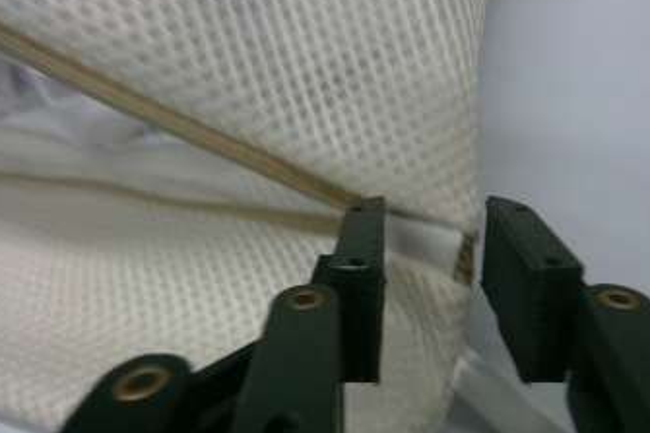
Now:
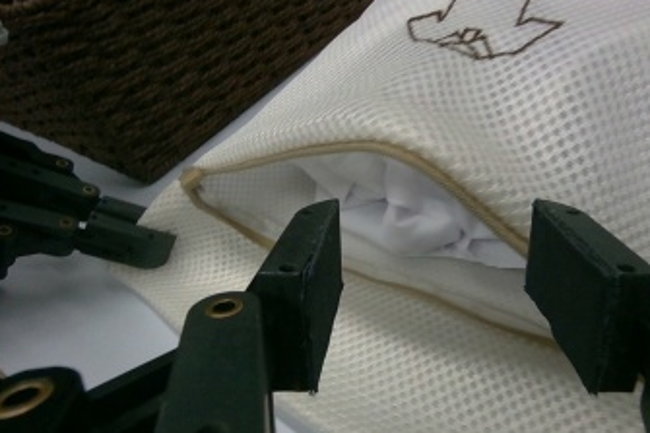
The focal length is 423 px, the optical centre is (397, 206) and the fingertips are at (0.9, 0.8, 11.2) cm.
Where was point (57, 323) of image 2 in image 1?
out of view
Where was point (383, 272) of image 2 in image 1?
[61, 170]
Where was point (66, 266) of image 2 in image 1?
out of view
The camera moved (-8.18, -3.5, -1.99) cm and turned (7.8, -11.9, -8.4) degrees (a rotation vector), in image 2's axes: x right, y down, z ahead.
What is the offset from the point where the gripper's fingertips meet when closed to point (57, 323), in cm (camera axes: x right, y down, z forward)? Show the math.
Match in image 1: out of view, so can't triangulate
Depth by eye: about 22.1 cm
Right of the camera: about -18.0 cm
Down from the camera: about 6.2 cm
Offset = (right, down, depth) - fingertips = (-18.0, 6.2, 22.1) - (0.9, 0.8, 11.2) = (-18.9, 5.4, 10.9) cm
Between the fingers? no
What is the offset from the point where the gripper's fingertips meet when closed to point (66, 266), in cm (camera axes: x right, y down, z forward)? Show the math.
Match in image 1: out of view, so can't triangulate
Depth by eye: about 24.8 cm
Right of the camera: about -19.6 cm
Down from the camera: about 3.6 cm
Offset = (right, down, depth) - fingertips = (-19.6, 3.6, 24.8) - (0.9, 0.8, 11.2) = (-20.5, 2.8, 13.6) cm
Between the fingers? no
